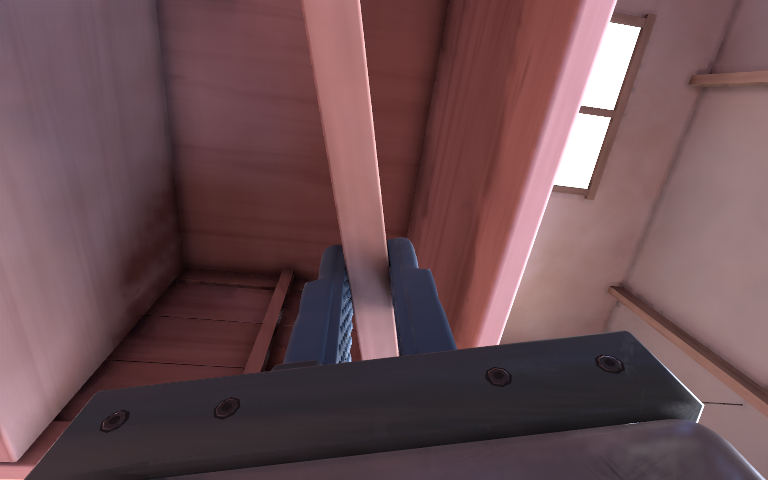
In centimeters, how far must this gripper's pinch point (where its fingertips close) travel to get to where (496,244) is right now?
11.4

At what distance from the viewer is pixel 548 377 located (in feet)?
0.219

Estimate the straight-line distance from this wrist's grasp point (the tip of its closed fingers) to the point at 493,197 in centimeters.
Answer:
13.0

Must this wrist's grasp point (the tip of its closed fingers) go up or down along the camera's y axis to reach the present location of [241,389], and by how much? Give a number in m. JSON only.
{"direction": "down", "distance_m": 0.020}

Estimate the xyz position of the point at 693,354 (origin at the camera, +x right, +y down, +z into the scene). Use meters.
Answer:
(1.908, 0.706, 2.273)

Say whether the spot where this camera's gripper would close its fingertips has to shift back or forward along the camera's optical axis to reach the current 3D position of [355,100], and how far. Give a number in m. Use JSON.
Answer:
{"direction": "back", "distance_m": 0.052}

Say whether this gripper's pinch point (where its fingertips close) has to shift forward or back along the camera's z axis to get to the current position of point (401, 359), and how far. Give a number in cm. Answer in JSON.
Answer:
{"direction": "back", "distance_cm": 8.9}

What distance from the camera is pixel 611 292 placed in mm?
3008

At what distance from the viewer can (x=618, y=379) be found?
0.065 metres

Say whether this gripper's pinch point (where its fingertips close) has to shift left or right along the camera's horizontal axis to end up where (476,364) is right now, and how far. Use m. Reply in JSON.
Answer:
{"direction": "right", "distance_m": 0.024}

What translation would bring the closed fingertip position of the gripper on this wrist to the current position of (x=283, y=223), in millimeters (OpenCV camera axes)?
(-151, -35, 413)

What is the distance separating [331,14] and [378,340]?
116mm

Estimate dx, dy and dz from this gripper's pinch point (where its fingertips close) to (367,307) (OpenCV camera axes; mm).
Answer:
(0, 17, -19)

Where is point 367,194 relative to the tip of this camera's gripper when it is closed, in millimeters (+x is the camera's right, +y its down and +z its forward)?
(1, -25, -39)

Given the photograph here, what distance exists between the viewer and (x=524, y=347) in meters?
0.074

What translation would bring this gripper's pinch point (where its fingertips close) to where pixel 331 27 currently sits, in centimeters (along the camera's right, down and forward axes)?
(-0.8, -6.9, -6.1)

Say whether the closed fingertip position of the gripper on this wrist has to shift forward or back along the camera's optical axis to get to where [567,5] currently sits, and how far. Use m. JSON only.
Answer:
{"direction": "forward", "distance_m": 0.022}

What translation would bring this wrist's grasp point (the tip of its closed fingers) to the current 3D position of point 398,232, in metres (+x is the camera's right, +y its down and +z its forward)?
(0.030, -0.021, 0.431)
